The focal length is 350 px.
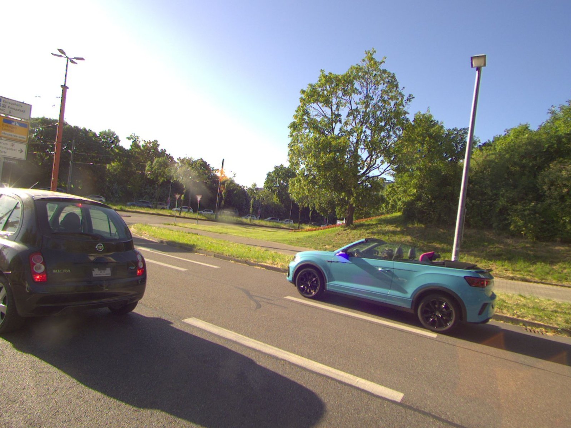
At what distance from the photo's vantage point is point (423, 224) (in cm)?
2204

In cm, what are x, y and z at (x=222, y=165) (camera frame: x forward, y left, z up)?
(4949, 887, 659)

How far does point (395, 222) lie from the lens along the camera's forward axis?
23.6m

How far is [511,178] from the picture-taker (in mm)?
20077

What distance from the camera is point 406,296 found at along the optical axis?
21.8 feet

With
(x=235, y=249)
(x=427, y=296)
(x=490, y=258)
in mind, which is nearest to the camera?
(x=427, y=296)

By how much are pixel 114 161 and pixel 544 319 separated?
75273 millimetres

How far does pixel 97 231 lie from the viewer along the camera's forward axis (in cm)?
414

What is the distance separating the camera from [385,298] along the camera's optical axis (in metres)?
6.85

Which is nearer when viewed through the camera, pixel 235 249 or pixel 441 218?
pixel 235 249

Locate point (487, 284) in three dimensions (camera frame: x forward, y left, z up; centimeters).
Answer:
(608, -339, -114)

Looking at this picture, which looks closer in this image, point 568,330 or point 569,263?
point 568,330

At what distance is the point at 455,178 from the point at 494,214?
2911 millimetres

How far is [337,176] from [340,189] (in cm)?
88

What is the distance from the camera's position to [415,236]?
66.4 feet

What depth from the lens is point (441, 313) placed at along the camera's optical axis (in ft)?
20.7

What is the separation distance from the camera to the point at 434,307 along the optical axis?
6372 millimetres

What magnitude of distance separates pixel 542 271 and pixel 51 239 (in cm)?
1701

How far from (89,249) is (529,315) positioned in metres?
9.11

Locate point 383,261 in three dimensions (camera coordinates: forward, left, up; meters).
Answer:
(7.01, -1.91, -0.91)

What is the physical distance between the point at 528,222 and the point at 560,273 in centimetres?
377

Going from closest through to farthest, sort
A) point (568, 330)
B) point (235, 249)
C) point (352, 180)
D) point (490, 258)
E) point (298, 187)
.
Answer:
point (568, 330) < point (235, 249) < point (490, 258) < point (352, 180) < point (298, 187)

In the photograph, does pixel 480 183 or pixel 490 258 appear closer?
pixel 490 258
